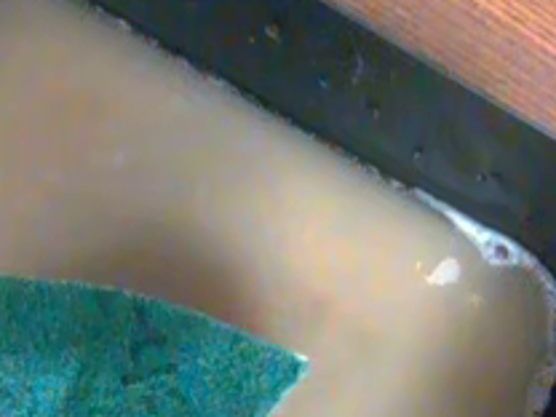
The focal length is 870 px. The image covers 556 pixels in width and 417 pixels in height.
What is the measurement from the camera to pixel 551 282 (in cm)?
21.6

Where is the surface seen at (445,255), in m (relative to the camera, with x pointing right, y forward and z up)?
(0.039, 0.213, -0.012)

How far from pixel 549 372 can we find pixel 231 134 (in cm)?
9.3

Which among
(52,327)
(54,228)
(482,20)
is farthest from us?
(482,20)

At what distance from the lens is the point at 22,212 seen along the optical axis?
18.6cm

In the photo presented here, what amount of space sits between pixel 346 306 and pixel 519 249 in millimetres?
46

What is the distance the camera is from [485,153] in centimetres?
19.6

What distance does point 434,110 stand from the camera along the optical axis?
0.626ft

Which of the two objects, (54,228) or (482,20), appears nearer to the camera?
(54,228)

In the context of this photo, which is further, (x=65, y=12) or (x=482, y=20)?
(x=482, y=20)

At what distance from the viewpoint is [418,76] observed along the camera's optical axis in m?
0.186

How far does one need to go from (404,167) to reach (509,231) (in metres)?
0.029

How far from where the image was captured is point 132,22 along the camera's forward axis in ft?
0.682

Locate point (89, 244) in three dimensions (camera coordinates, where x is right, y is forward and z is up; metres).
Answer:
(-0.042, 0.188, -0.008)

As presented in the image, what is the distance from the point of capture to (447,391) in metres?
0.202

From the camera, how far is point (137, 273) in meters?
0.190

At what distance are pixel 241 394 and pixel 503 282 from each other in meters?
0.084

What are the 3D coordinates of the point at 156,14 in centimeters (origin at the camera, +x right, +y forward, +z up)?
(-2.9, 20.2, 4.4)

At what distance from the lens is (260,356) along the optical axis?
0.162m

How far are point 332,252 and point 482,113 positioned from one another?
1.79 inches

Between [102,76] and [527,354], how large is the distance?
0.392 ft

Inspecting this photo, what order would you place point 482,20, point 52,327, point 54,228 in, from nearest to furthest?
point 52,327 → point 54,228 → point 482,20
